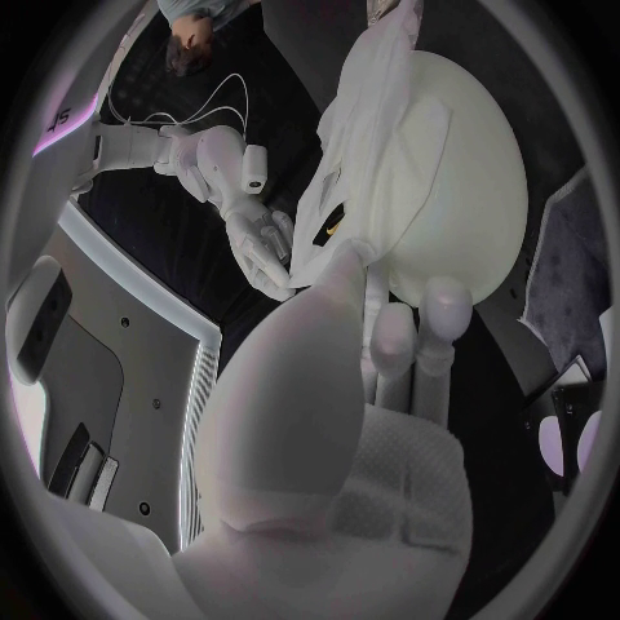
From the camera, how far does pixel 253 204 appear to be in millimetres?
273

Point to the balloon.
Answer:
(457, 182)

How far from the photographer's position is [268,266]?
23.6 cm

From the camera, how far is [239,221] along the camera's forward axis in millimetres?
251
